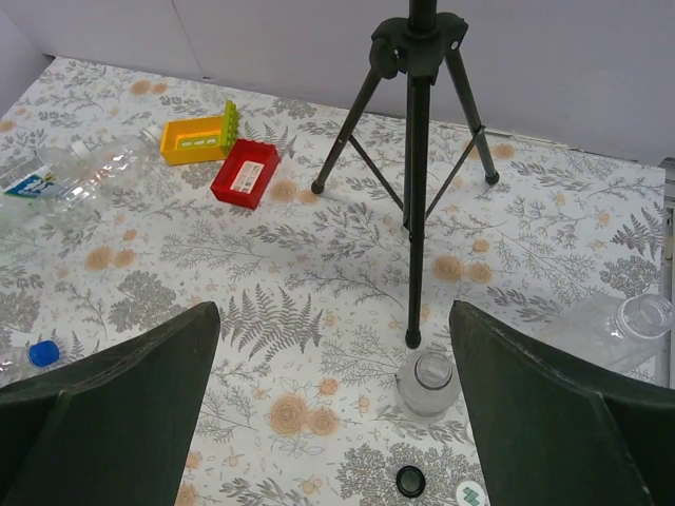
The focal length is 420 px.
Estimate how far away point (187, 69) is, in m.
0.747
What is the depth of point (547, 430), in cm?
8.0
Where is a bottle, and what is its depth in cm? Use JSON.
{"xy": [613, 332], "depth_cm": 30.4}
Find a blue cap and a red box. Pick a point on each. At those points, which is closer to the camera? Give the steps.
Blue cap: at (43, 353), depth ~ 49.8 cm
Red box: at (251, 160), depth ~ 64.8 cm
Comparison: 49.8 < 64.8
Closer: blue cap
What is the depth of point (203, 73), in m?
0.741
